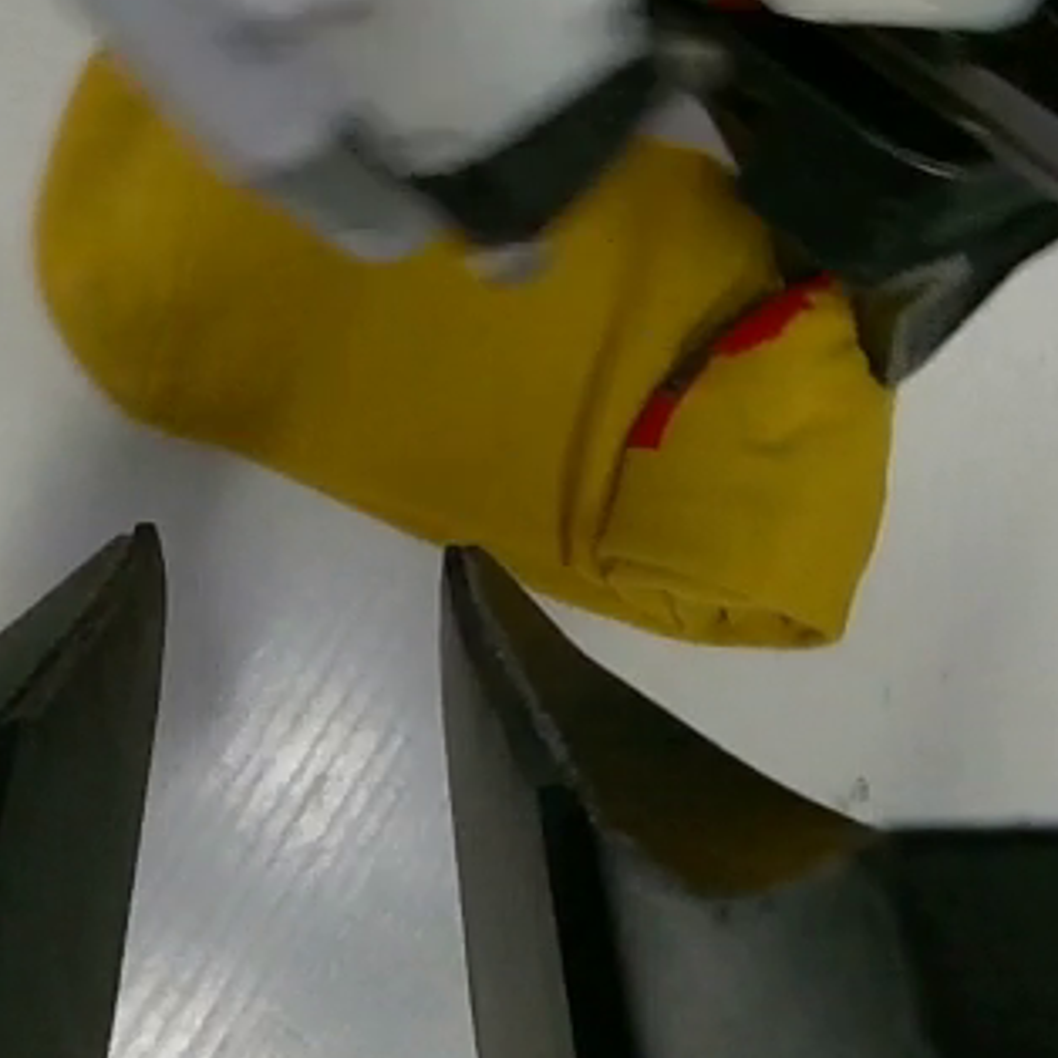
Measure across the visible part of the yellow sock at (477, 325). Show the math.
Physical span ≈ 15.1 cm
Opposite edges: (46, 182), (883, 461)
Span in pixels = √((883 - 46)² + (461 - 182)²) = 882 px
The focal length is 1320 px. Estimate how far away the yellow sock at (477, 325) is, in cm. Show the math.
Depth = focal length × physical span / span in pixels = 1320 × 15.1 / 882 = 22.6 cm
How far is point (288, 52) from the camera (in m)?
0.096
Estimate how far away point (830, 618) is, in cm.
22.1
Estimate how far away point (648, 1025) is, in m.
0.053
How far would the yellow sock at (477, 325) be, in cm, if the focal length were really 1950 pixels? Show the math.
Depth = focal length × physical span / span in pixels = 1950 × 15.1 / 882 = 33.4 cm
